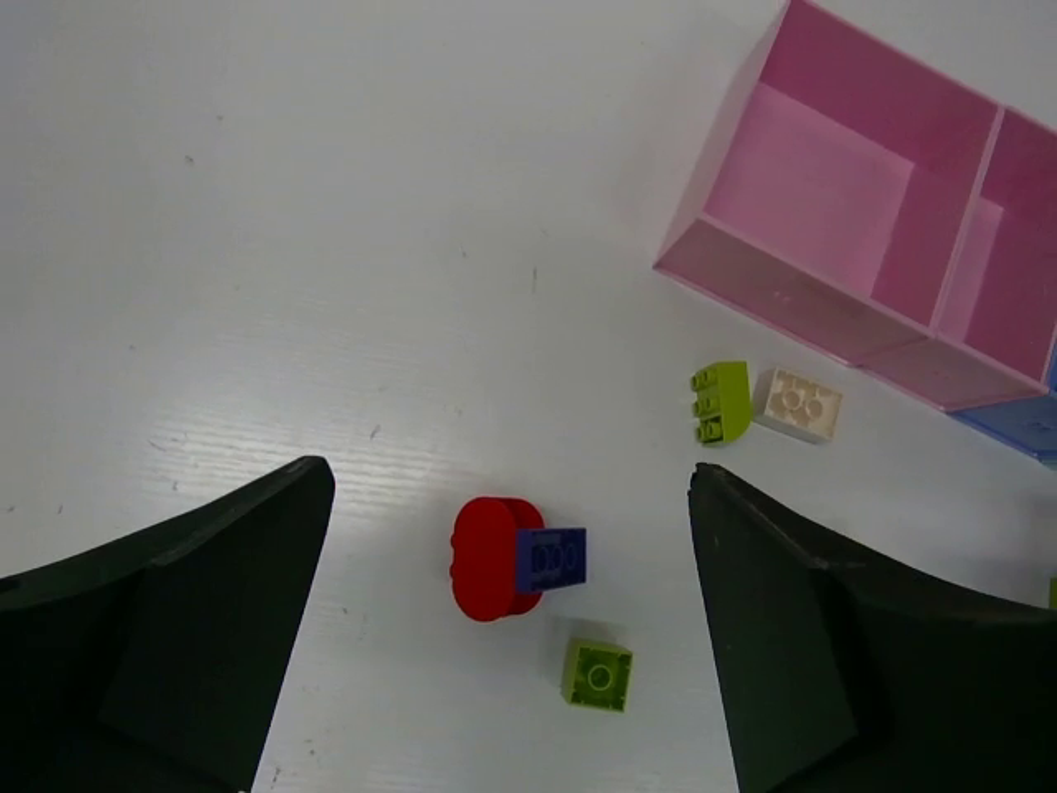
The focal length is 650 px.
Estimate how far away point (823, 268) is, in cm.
43.2
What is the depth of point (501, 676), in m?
0.360
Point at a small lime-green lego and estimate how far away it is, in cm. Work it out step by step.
Position in the image: (597, 681)
Endpoints: (565, 669), (629, 681)
Size in the image = sqrt((629 - 565)^2 + (681 - 669)^2) = 65 px
True size: about 3.7 cm
Depth = focal length * true size / size in the image = 650 * 3.7 / 65 = 37.0 cm
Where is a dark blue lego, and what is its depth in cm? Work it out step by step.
Position in the image: (552, 554)
Endpoints: (550, 529), (550, 588)
Size in the image = 588 - 529 = 59 px
True size: about 3.1 cm
Depth = focal length * true size / size in the image = 650 * 3.1 / 59 = 34.2 cm
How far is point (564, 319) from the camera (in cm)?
40.0
